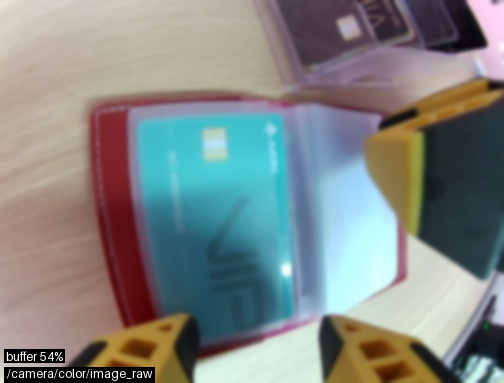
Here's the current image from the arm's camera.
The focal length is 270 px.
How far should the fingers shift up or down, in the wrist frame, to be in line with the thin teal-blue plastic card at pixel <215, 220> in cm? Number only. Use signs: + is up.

3.4

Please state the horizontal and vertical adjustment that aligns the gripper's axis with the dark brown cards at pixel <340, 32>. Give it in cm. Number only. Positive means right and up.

(3.5, 10.4)

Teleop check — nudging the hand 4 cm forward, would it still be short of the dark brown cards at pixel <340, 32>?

yes

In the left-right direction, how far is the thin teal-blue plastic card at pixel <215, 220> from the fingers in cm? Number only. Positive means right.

-1.6

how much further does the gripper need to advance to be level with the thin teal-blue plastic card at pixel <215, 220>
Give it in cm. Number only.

2.0

